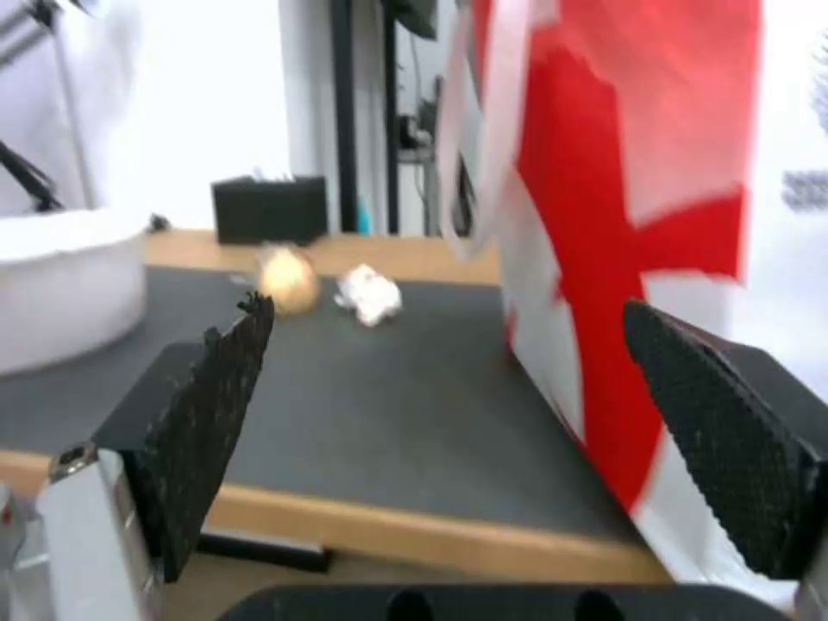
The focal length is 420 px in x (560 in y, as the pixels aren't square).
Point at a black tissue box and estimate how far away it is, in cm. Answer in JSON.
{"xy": [257, 212], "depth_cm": 83.5}
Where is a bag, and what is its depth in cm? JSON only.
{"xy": [651, 153], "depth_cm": 20.0}
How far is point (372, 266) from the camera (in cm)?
74.4
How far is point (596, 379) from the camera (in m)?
0.254
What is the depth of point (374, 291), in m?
0.525
